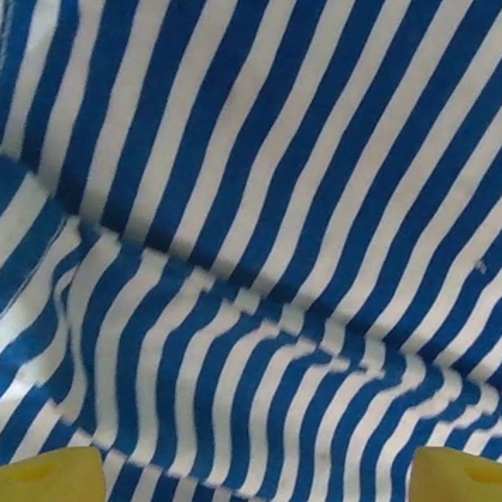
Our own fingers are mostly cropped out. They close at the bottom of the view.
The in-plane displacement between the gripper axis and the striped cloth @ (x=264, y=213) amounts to 0.2 centimetres to the right and 3.4 centimetres up.
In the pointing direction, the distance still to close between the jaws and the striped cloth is 3.7 centimetres.
